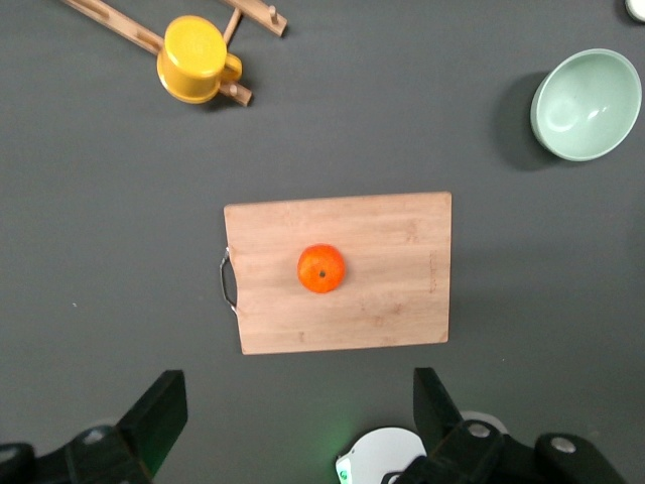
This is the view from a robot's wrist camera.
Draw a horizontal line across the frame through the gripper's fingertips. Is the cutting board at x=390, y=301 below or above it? In the frame, the cutting board at x=390, y=301 is above the gripper's fingertips.
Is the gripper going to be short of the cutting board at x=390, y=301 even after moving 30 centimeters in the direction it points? yes
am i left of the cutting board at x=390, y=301 yes
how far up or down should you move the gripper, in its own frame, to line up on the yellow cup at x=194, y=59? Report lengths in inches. In the gripper's frame, the vertical correction needed to align with the yellow cup at x=194, y=59 is 9.5 inches up.
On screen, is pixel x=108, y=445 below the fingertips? Yes.
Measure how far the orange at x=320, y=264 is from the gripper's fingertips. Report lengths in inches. 14.3 inches, roughly.
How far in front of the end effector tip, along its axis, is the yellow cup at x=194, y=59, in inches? 11.1 inches in the pointing direction.
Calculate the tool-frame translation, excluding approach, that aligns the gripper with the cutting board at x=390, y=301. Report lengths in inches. The gripper should go 4.3 inches to the right and 2.4 inches down.
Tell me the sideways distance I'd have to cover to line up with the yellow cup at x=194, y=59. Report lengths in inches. Best guess: 5.3 inches to the left.
